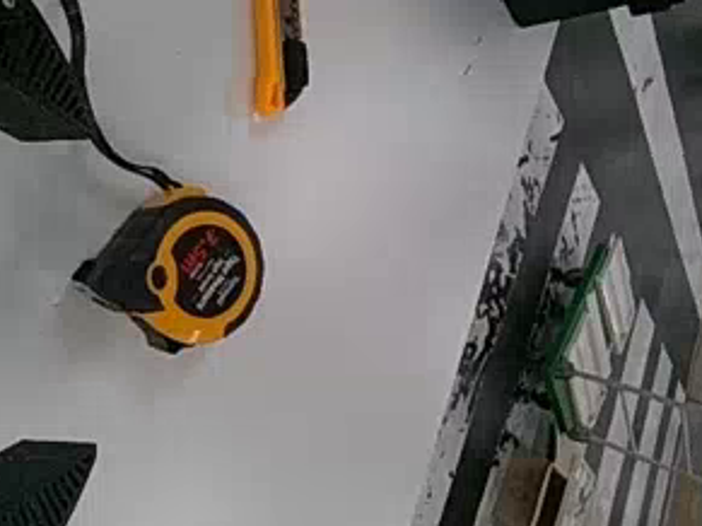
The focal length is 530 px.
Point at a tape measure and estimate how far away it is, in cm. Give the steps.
Position in the image: (174, 271)
Opposite edges: (128, 218), (235, 326)
Span in the image = √((235 − 128)² + (326 − 218)²) = 152 px
Real span ≈ 7.6 cm
Distance = focal length × real span ÷ span in the image = 530 × 7.6 ÷ 152 = 26.5 cm
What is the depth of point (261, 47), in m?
0.311
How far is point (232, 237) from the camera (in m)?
0.267
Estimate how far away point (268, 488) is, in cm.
35.9
